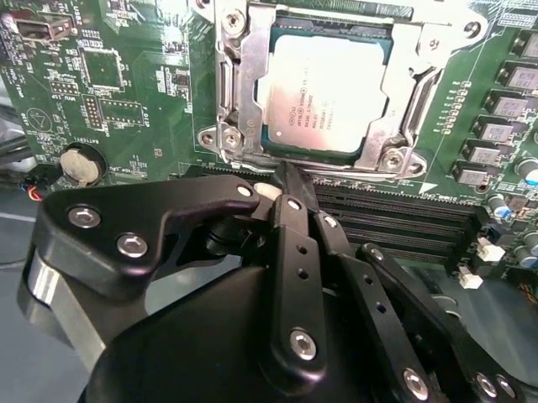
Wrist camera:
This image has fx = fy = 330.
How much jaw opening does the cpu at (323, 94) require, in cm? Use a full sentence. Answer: The estimated width of the cpu at (323, 94) is 5 cm.
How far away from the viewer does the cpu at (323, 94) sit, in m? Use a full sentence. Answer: The distance between the lens and the cpu at (323, 94) is 0.13 m.
